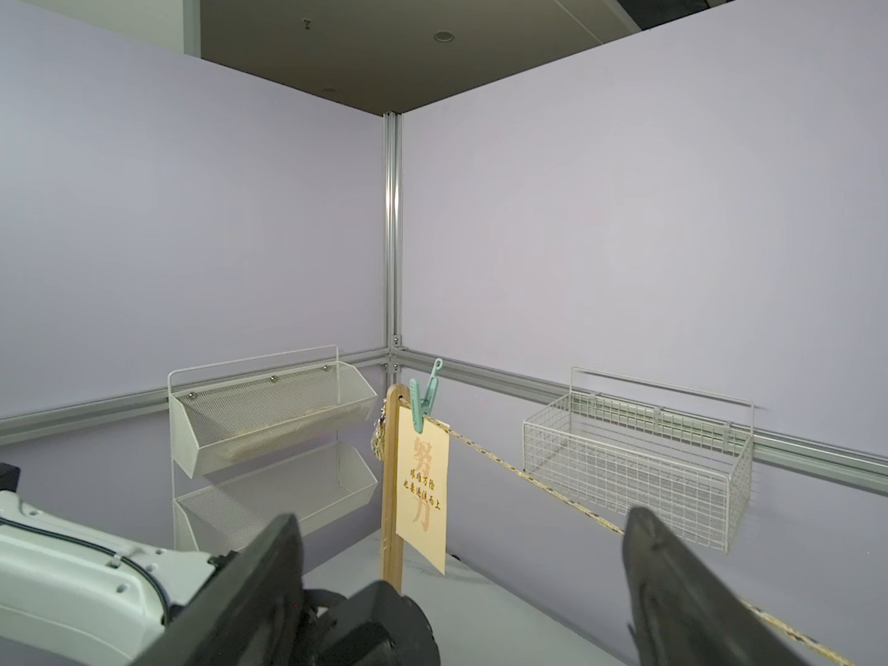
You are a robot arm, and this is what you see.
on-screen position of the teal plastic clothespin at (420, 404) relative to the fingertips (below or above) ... above
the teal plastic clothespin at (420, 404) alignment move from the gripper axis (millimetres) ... left 43, then down 223
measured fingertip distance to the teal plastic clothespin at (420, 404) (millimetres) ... 378
